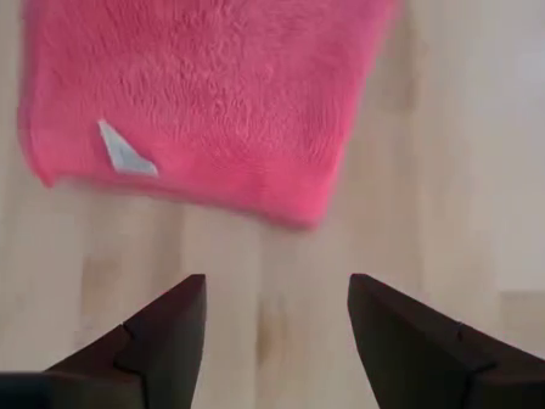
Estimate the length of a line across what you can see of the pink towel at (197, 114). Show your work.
Actual size ≈ 18.9 cm
Edge pixels: (18, 114), (353, 114)
Size in the image = 353 - 18 = 335 px
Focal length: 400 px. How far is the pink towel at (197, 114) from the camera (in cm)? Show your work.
Distance = focal length · actual size / size in the image = 400 · 18.9 / 335 = 22.6 cm
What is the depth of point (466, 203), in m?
0.232
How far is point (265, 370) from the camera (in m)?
0.203
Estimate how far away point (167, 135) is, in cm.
21.6
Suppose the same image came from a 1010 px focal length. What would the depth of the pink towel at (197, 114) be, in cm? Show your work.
Distance = focal length · actual size / size in the image = 1010 · 18.9 / 335 = 57.0 cm
